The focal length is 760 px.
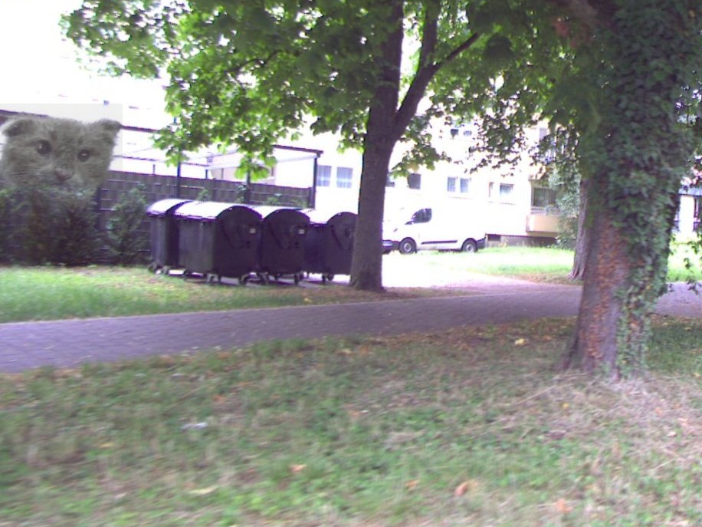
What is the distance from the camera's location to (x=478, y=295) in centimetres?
1337

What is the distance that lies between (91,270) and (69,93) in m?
44.9

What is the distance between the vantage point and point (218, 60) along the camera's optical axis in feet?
42.3

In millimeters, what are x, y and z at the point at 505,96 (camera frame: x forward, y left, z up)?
(9904, -2065, 2145)

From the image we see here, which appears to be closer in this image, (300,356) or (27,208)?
(300,356)

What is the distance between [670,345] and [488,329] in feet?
7.70

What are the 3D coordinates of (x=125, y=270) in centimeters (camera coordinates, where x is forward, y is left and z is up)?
(1568, 430, -11)

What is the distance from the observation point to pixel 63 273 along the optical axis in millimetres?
14693

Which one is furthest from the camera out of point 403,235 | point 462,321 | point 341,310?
point 403,235

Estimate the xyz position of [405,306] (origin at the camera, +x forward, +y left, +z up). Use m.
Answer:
(11.52, -0.85, -0.62)

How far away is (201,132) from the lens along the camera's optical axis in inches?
515

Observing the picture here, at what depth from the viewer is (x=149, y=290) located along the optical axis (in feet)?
41.0

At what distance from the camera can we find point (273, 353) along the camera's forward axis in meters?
7.26

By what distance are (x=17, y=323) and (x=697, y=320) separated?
8650 millimetres

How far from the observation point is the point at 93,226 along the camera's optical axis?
16.7 meters

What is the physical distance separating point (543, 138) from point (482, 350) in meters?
5.17

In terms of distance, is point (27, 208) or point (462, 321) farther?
point (27, 208)

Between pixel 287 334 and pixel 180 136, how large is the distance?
18.5 ft

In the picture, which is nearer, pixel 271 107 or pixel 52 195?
pixel 271 107

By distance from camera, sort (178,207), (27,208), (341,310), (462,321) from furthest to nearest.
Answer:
1. (27,208)
2. (178,207)
3. (341,310)
4. (462,321)

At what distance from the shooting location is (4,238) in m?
15.5

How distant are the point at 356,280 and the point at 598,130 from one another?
820 cm

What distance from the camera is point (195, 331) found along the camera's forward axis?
28.5ft
